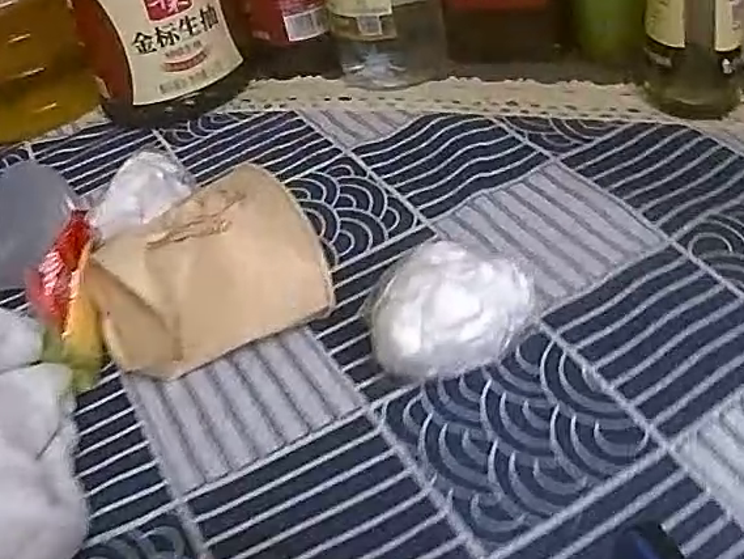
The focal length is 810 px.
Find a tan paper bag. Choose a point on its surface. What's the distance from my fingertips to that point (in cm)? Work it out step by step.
Where the fingertips would meet: pixel (277, 535), depth ≈ 12.9 cm
Tan paper bag: pixel (232, 269), depth ≈ 29.9 cm
Ahead = object depth - fingertip depth = 29.9 - 12.9 = 17.0 cm
Right of the fingertips ≈ -1.5 cm
Down from the fingertips ≈ -5.3 cm
Straight-line distance = √(ahead² + right² + down²) = √(17.0² + (-1.5)² + (-5.3)²) = 17.9 cm
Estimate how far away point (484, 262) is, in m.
0.267
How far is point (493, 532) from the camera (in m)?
0.237
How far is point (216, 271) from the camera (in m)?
0.297
